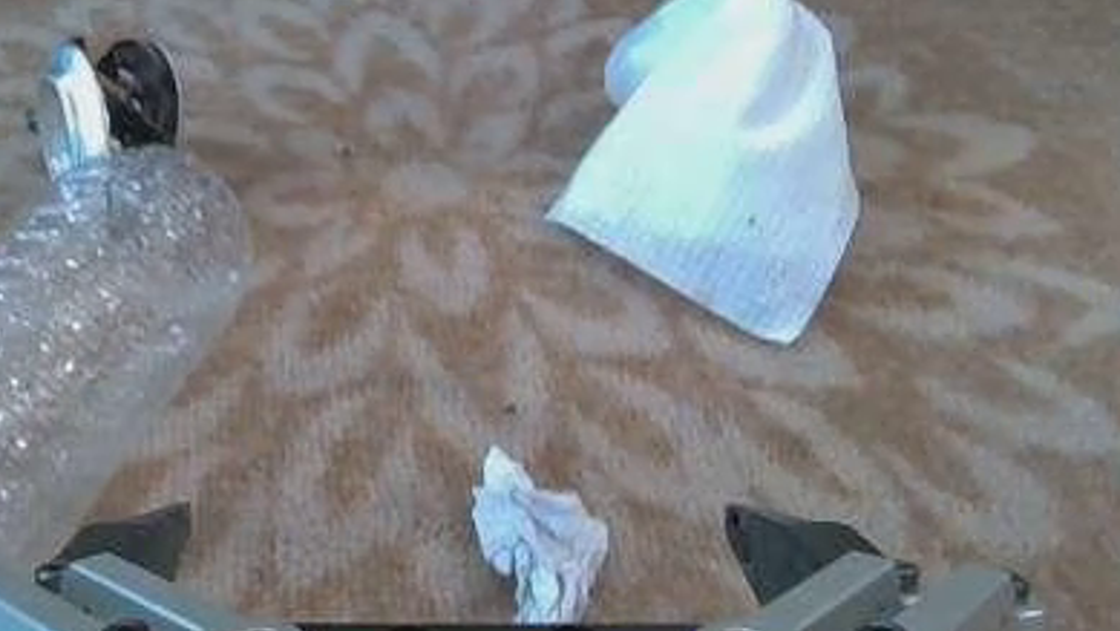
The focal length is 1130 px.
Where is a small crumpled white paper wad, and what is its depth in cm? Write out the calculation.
Position in the image: (536, 534)
Opposite edges: (471, 510), (593, 586)
Size in the image = √((593 − 471)² + (586 − 510)²) = 144 px
Actual size ≈ 3.5 cm
Depth = focal length × actual size ÷ size in the image = 1130 × 3.5 ÷ 144 = 27.5 cm
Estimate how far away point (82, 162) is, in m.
0.32
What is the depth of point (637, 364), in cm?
33.4
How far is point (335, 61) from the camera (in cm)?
47.5
